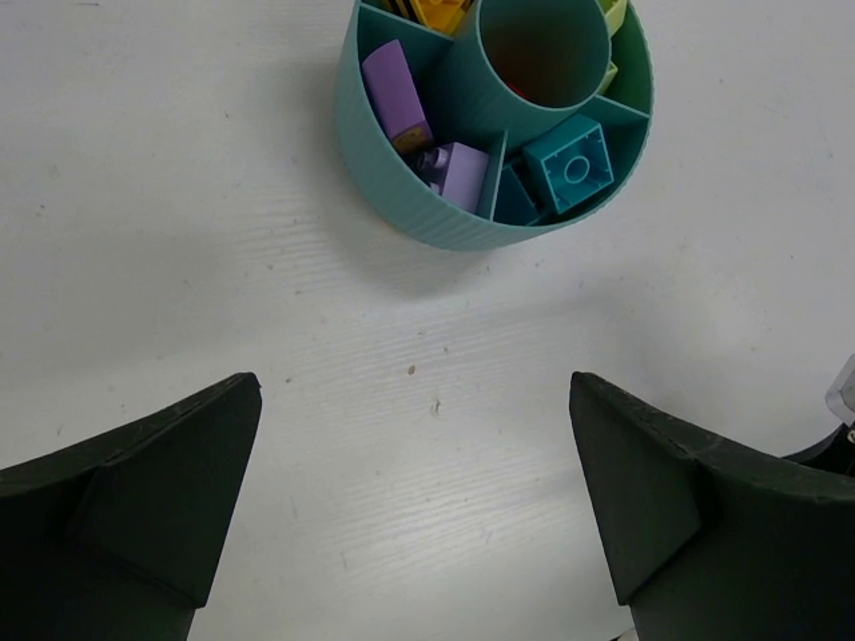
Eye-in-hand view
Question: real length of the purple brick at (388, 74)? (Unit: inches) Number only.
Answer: 1.8

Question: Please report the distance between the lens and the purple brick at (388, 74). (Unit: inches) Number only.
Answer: 7.9

